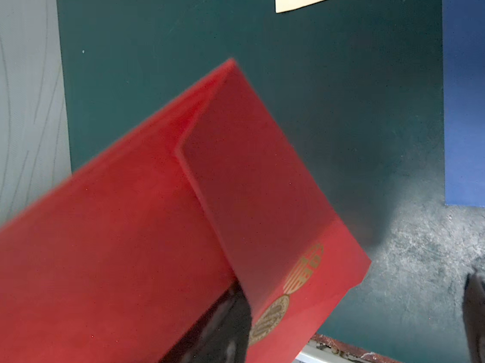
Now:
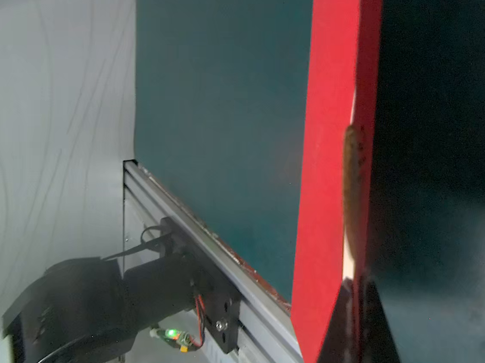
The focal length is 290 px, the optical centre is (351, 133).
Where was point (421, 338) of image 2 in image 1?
[410, 303]
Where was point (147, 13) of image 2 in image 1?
[86, 102]
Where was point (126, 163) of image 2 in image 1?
hidden
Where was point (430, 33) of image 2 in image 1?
[372, 94]
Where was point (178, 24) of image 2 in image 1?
[133, 109]
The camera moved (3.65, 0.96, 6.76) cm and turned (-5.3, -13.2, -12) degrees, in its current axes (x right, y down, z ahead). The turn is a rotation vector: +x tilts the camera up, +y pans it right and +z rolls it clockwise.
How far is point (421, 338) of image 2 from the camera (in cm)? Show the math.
Same point in image 1: (410, 303)
Lens distortion: small, but non-square pixels can throw off triangulation
Estimated depth ≈ 17.1 cm
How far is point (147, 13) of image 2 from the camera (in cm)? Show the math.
Same point in image 1: (86, 102)
Lens distortion: small, but non-square pixels can throw off triangulation
Estimated depth ≈ 42.3 cm
